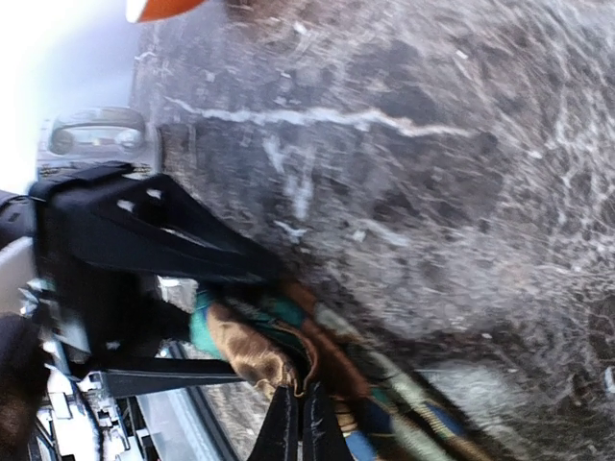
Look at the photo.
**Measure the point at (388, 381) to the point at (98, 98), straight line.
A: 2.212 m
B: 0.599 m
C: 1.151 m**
B: 0.599 m

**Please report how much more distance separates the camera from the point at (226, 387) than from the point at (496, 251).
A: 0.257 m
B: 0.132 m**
B: 0.132 m

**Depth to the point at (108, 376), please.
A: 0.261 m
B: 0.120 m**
B: 0.120 m

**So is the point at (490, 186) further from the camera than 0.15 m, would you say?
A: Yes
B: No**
B: No

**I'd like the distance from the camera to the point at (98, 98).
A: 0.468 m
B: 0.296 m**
A: 0.468 m

